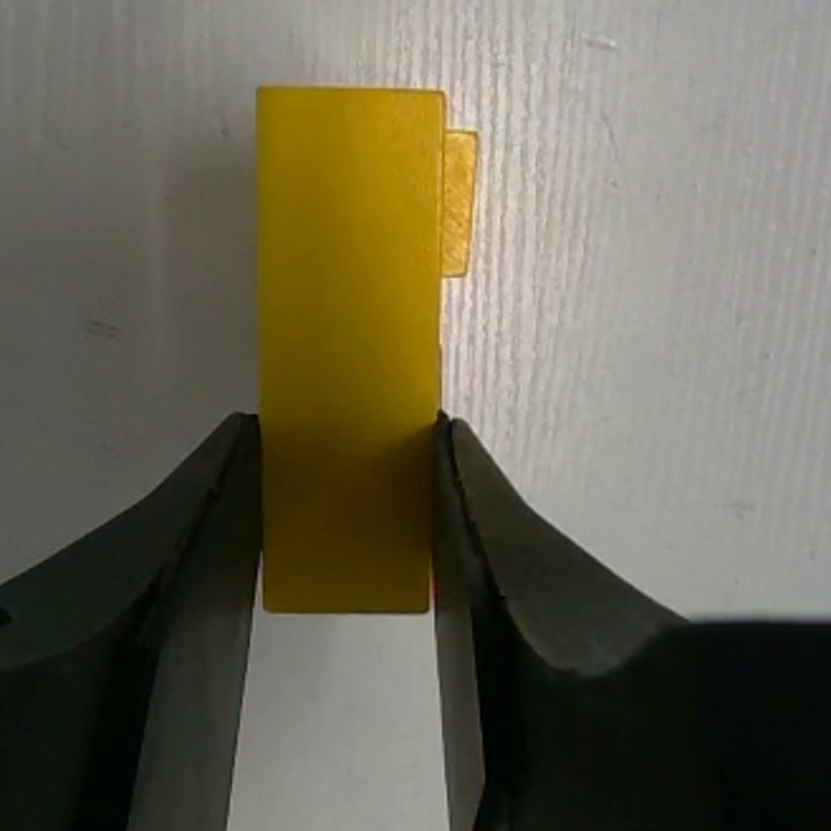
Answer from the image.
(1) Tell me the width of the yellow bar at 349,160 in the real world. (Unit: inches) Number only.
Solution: 0.9
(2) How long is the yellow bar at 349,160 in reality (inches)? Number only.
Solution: 2.8
